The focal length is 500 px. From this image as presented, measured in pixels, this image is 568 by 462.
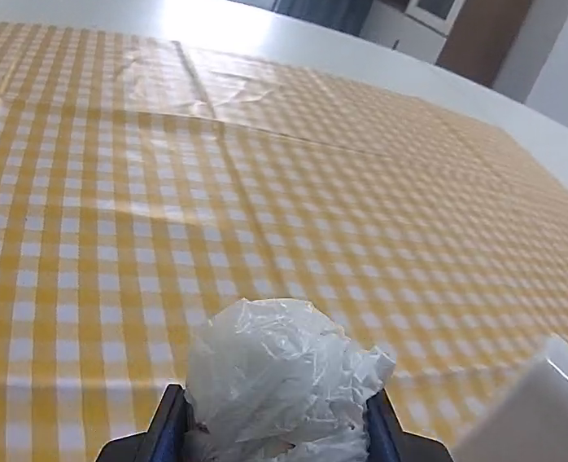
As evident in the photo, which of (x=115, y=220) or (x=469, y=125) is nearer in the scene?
(x=115, y=220)

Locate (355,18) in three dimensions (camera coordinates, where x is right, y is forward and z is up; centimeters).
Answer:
(49.1, 321.4, 147.3)

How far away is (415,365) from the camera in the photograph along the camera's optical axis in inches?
10.80

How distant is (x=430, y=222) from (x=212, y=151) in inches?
7.79

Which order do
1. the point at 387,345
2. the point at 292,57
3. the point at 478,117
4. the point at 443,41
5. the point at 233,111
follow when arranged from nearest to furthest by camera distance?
the point at 387,345
the point at 233,111
the point at 292,57
the point at 478,117
the point at 443,41

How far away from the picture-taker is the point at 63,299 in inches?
8.87

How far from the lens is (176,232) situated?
29.7 centimetres

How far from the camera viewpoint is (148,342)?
0.223 m

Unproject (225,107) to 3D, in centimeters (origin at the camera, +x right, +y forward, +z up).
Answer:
(-5.7, 48.1, 12.3)

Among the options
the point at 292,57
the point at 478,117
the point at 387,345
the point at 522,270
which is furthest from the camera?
the point at 478,117

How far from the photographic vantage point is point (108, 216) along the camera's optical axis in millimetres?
288

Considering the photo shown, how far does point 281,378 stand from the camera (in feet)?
0.334

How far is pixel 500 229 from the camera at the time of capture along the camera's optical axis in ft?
1.591

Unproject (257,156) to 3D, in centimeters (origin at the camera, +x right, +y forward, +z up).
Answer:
(-2.2, 41.8, 6.3)

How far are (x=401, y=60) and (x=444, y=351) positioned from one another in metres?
0.901

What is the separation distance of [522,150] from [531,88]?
1800 mm

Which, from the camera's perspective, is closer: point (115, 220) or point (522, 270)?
point (115, 220)

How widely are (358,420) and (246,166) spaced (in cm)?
30.4

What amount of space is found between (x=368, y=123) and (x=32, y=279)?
1.498ft

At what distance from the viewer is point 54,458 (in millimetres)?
160

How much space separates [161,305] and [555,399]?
7.30 inches

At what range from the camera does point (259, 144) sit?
0.436 metres

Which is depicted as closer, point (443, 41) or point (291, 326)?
point (291, 326)
